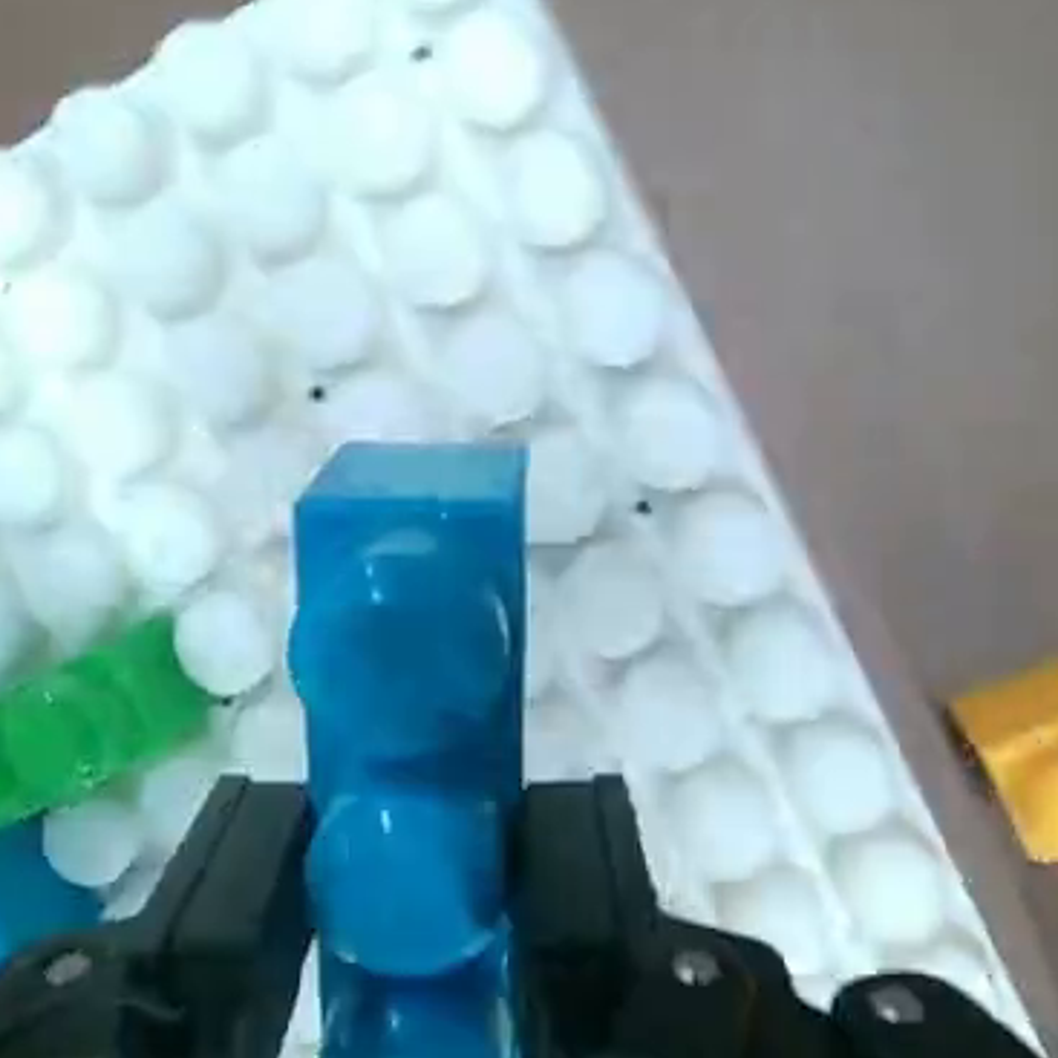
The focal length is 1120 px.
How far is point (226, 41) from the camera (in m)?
0.265
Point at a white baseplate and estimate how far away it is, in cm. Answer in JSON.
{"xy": [38, 416], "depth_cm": 29.5}
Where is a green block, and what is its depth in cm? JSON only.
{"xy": [90, 719], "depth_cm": 25.7}
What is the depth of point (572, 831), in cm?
13.2
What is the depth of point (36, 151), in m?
0.285
